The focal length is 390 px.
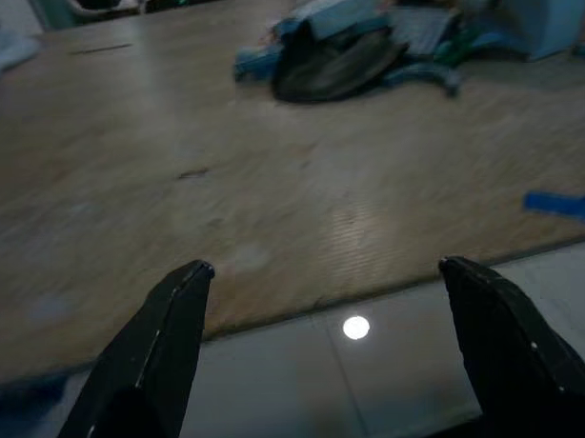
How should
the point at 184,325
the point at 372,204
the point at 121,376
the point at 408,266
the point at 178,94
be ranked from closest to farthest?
the point at 121,376 → the point at 184,325 → the point at 408,266 → the point at 372,204 → the point at 178,94

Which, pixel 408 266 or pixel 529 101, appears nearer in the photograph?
pixel 408 266

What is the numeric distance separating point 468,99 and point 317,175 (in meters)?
0.13

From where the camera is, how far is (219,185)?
0.21 m

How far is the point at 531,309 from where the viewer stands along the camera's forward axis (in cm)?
7.5

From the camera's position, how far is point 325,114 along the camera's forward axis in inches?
10.22

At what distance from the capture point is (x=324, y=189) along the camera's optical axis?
0.20 metres

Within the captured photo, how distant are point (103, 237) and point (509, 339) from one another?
181mm

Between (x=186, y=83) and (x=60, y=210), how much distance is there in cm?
18.1

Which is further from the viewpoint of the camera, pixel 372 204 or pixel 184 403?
pixel 372 204

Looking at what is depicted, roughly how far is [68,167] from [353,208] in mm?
193

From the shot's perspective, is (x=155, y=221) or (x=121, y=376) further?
(x=155, y=221)

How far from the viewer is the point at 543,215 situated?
16.2 cm

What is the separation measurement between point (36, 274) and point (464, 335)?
0.597 feet

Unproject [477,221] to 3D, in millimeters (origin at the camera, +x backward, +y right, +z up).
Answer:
(-164, 80, -1)

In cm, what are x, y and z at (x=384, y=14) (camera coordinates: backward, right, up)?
(-36.3, 8.7, 19.3)

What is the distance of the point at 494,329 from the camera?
79mm

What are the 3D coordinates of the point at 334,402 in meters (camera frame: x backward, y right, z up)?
(-0.810, 0.091, -0.386)

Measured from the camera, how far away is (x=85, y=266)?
0.18 metres

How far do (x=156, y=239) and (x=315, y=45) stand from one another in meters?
0.25

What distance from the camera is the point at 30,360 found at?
0.15 meters

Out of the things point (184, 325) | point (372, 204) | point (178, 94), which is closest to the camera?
point (184, 325)

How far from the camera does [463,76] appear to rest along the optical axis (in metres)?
0.28
